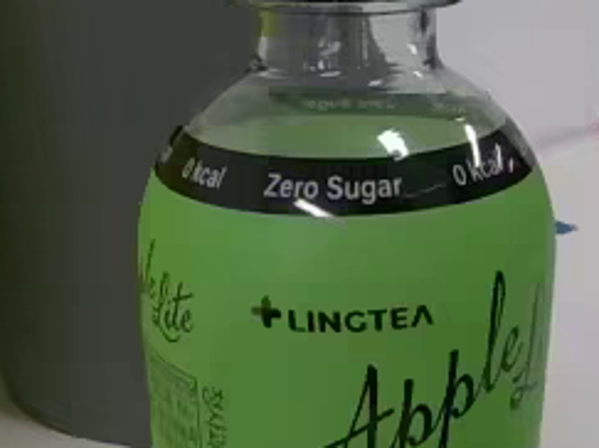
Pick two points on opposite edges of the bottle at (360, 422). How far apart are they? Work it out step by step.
Actual span ≈ 5.9 cm
Edge pixels: (151, 422), (541, 422)
Span in the image = 541 - 151 = 390 px
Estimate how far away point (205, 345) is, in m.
0.129
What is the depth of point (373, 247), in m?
0.119
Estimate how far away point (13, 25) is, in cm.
30.1
